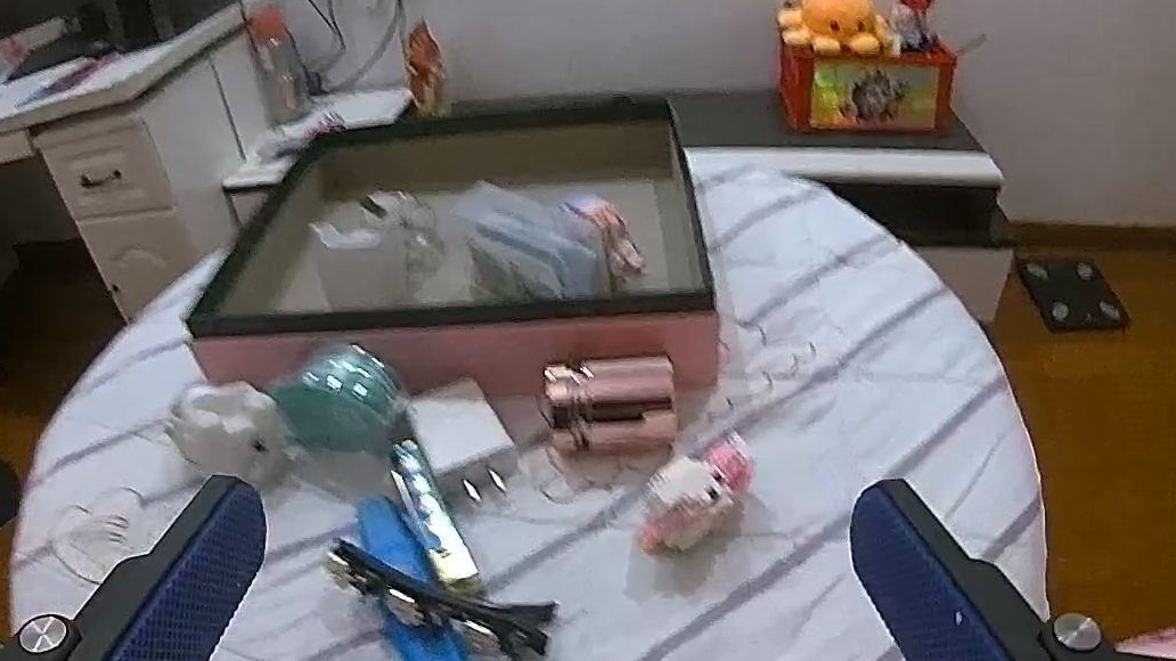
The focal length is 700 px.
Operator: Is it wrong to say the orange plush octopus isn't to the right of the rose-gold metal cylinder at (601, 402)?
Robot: yes
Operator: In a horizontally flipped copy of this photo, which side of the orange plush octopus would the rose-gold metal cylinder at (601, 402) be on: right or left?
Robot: right
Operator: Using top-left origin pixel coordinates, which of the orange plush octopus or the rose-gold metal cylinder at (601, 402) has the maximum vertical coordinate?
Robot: the rose-gold metal cylinder
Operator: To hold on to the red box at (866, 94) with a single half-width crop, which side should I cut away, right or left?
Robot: left
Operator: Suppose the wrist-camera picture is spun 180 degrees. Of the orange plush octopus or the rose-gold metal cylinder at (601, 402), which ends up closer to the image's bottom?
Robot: the orange plush octopus
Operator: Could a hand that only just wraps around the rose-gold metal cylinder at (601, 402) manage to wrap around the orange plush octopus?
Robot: no
